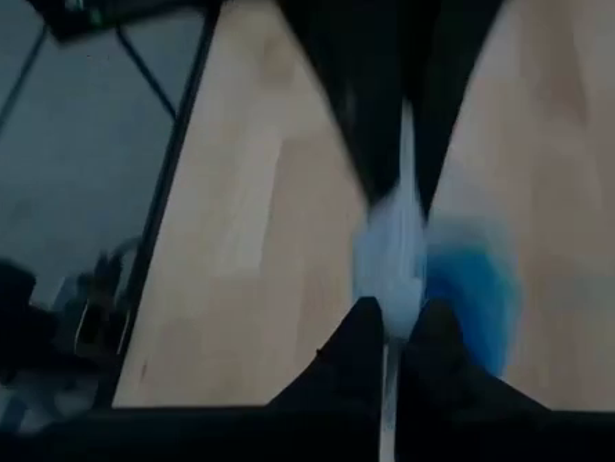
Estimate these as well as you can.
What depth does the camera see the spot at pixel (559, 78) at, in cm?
The depth is 34.6 cm.
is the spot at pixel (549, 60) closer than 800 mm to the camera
yes
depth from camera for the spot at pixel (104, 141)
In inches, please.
Depth: 72.5 in.
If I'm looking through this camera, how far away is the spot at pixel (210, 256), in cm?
The spot at pixel (210, 256) sits about 40.5 cm away.
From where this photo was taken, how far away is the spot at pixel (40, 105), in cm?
Depth: 215.2 cm.
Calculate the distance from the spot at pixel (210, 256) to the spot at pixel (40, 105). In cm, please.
Just about 217.4 cm.
